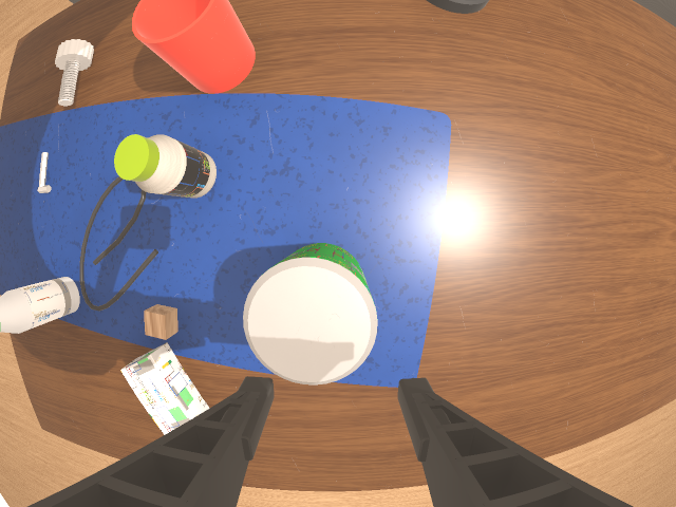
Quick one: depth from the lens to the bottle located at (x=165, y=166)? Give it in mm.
187 millimetres

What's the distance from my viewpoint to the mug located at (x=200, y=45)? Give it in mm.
176 millimetres

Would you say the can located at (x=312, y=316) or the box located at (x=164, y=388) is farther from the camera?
the box

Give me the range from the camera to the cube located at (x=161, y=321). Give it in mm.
256 millimetres

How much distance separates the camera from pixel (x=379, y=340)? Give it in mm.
278 millimetres

